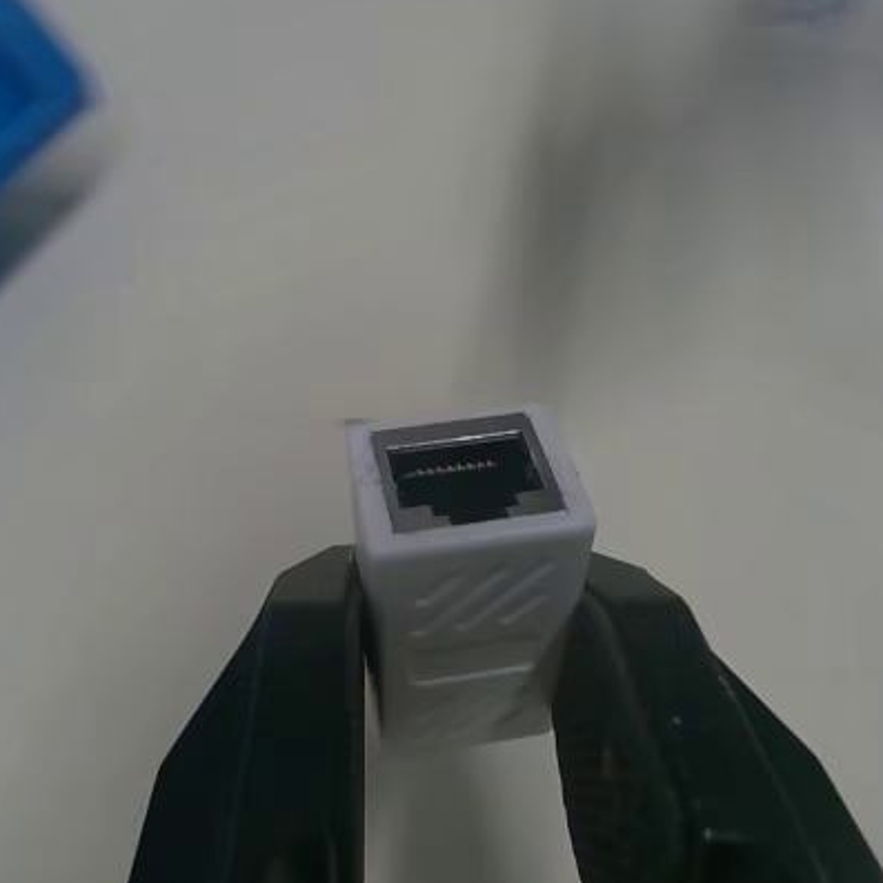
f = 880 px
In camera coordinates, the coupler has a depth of 7.6 cm.
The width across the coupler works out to 2.0 cm.
